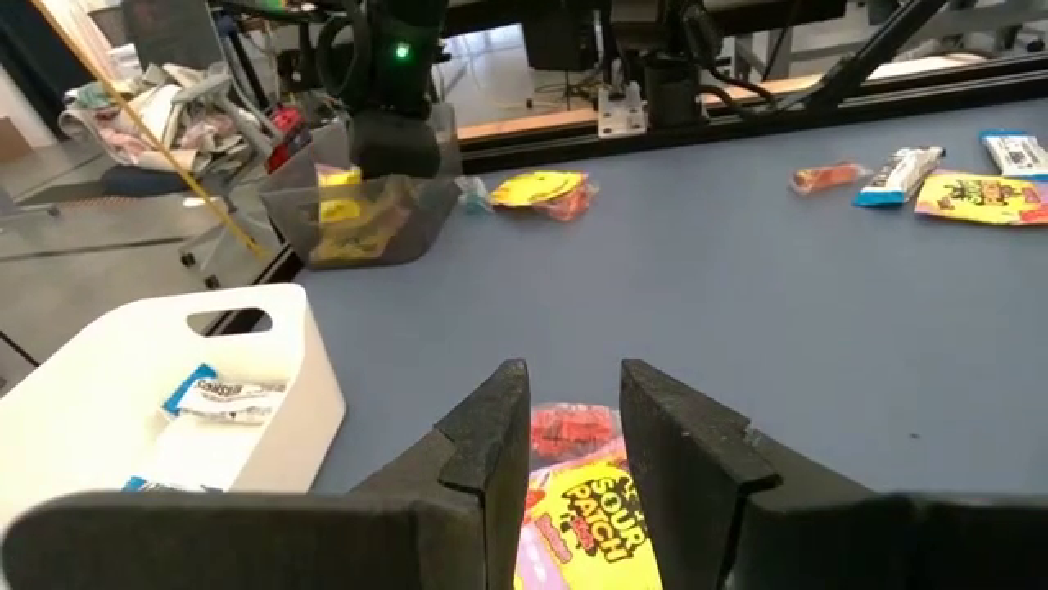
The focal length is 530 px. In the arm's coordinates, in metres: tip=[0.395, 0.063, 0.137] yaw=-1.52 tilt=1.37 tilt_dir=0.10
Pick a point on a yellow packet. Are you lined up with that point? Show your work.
Yellow packet: at (583, 517)
Spot straight below the gripper: below the image
Gap right in the image ≈ -0.012 m
Gap up in the image ≈ 0.062 m
Image right, in the arm's axes = (cos(yaw), sin(yaw)) = (cos(-1.52), sin(-1.52)) = (0.051, -0.999)
Image up, in the arm's axes = (-sin(yaw), cos(yaw)) = (0.999, 0.051)
Move = gap right × image right + gap up × image up = -0.012 × (0.051, -0.999) + 0.062 × (0.999, 0.051) = (0.061, 0.015) m
Target = tip + move = (0.395, 0.063) + (0.061, 0.015) = (0.456, 0.078) m
Distance to move = √(0.061² + 0.015²) = 0.063 m
Lined up (within 0.02 m)? 0.063 ≥ 0.02, so no
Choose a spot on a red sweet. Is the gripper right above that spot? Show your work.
Red sweet: at (564, 430)
Spot straight below the gripper: below the image
Gap right in the image ≈ -0.018 m
Gap up in the image ≈ 0.113 m
Image right, in the arm's axes = (cos(yaw), sin(yaw)) = (cos(-1.52), sin(-1.52)) = (0.051, -0.999)
Image up, in the arm's axes = (-sin(yaw), cos(yaw)) = (0.999, 0.051)
Move = gap right × image right + gap up × image up = -0.018 × (0.051, -0.999) + 0.113 × (0.999, 0.051) = (0.112, 0.024) m
Target = tip + move = (0.395, 0.063) + (0.112, 0.024) = (0.507, 0.087) m
Distance to move = √(0.112² + 0.024²) = 0.115 m
Lined up (within 0.02 m)? 0.115 ≥ 0.02, so no
